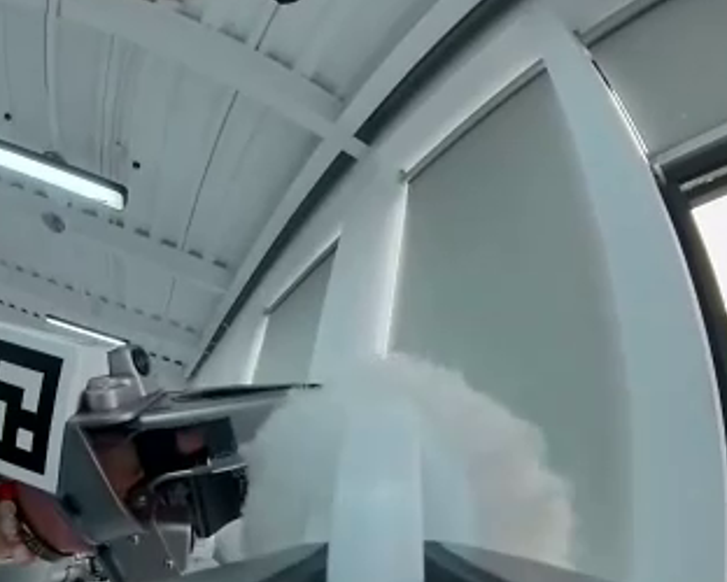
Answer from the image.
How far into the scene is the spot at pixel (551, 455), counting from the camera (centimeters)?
53.4 centimeters.
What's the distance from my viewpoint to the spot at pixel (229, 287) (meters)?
2.899 meters.
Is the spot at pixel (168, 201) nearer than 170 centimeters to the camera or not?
No.
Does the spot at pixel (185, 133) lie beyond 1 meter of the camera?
Yes.
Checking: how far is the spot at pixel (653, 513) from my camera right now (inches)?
13.5 inches.
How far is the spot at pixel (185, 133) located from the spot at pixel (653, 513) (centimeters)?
244.1 centimeters.
